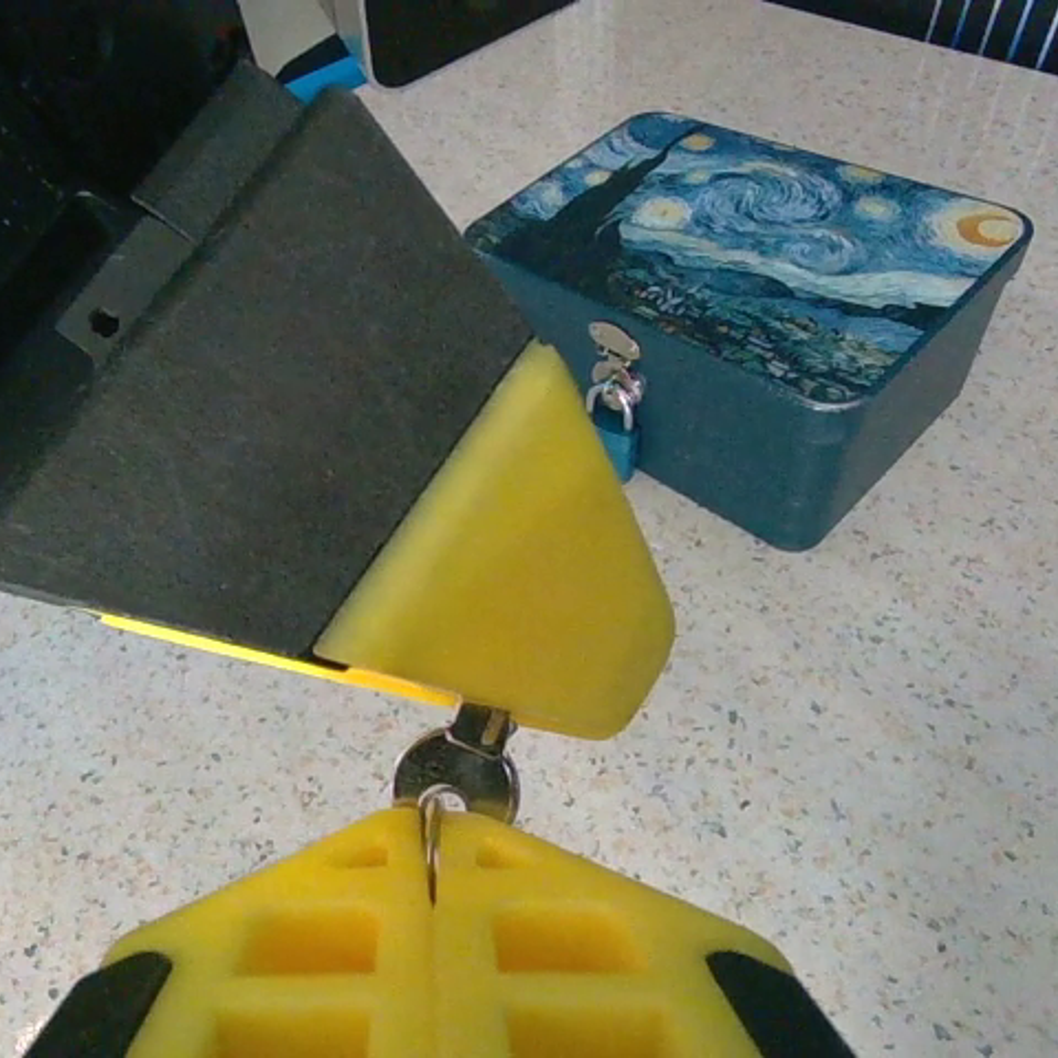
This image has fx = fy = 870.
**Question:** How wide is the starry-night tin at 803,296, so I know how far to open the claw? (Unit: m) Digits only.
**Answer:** 0.187

